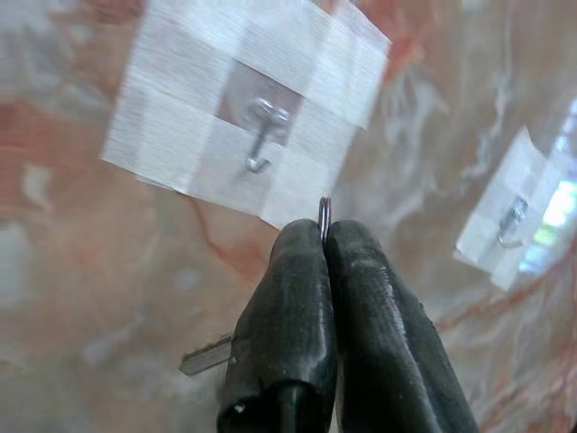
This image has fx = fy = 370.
Input: How far does the camera sit from pixel (x=82, y=363), in meters? Just the number.
Output: 0.143
Input: Tell me the distance from the viewpoint to the taped hook at (x=259, y=137). In meters, please. Just the number.
Output: 0.151
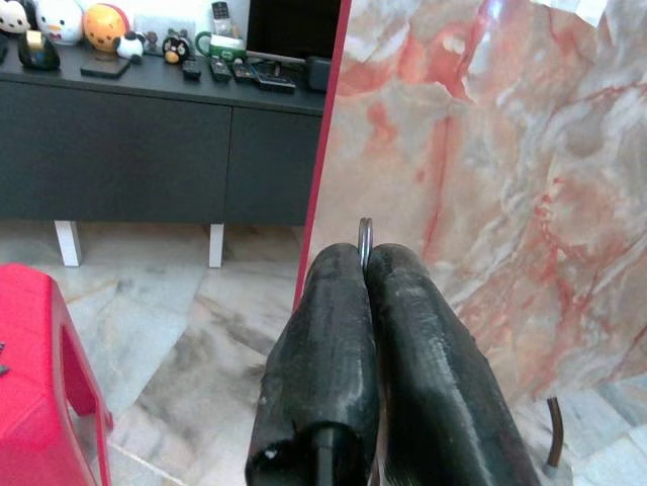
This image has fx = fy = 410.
Input: How far does the camera sit from pixel (x=637, y=243), in meters? Just the number.
Output: 0.603
Input: Tell me the distance from the viewpoint to pixel (x=619, y=334). In meters, please. Just the number.
Output: 0.768
